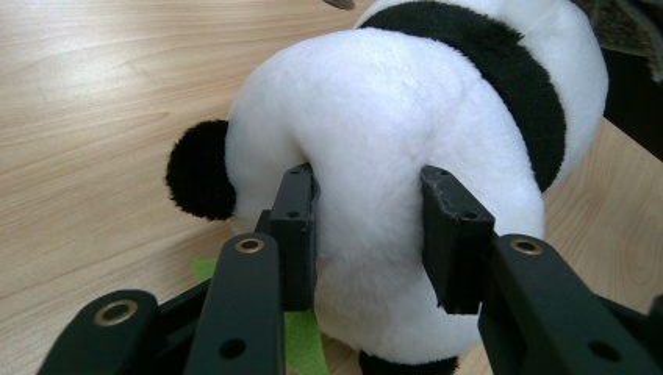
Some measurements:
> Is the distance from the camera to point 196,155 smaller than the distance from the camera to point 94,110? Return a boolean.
true
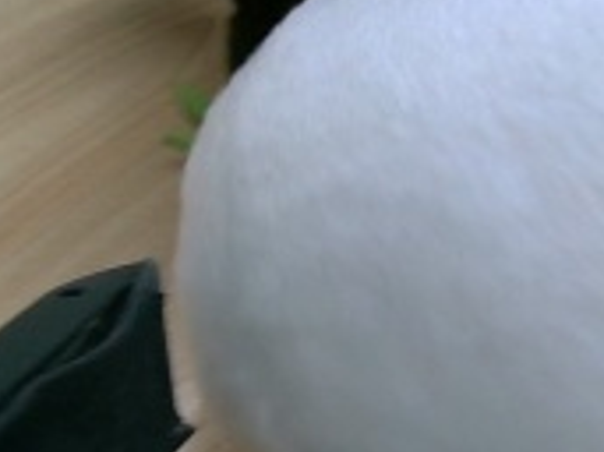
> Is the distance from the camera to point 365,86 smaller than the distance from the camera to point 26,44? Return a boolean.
true
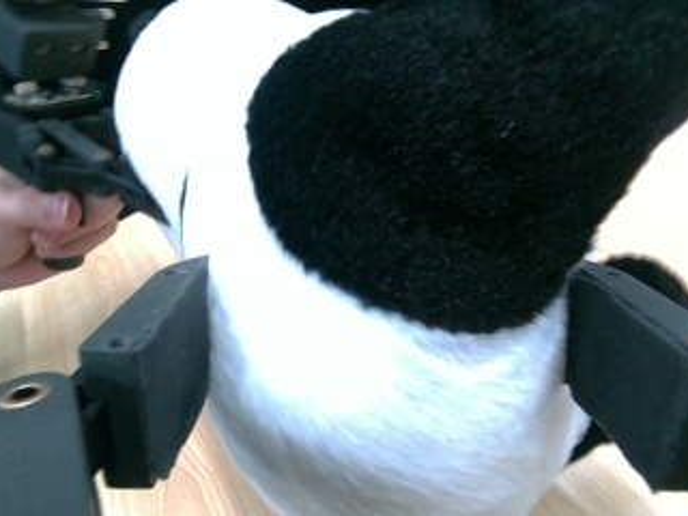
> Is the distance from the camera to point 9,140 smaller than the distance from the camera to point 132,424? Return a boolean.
false
